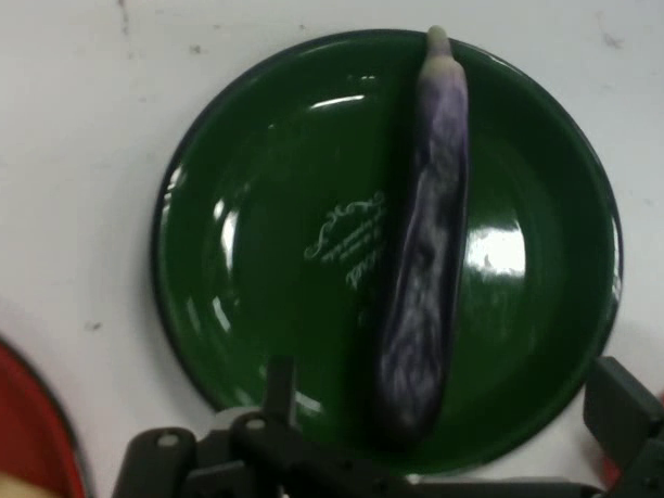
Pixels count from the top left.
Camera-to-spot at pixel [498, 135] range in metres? Around 0.364 m.
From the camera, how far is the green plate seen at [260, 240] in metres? Around 0.350 m.
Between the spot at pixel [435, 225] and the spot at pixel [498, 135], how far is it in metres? Around 0.084 m.
